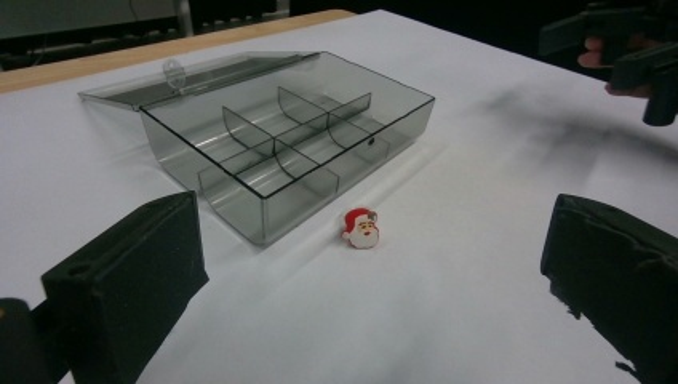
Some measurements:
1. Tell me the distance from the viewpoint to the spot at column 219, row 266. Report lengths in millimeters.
The camera is 193 mm from the spot at column 219, row 266.
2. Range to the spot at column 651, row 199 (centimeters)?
Approximately 29 cm.
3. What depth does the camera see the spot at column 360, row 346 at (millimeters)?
That's 169 mm.
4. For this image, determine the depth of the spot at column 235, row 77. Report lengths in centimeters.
It's 28 cm away.
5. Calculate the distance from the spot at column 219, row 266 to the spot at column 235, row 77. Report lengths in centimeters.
Straight line: 16 cm.
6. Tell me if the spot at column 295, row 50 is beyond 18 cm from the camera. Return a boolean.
True
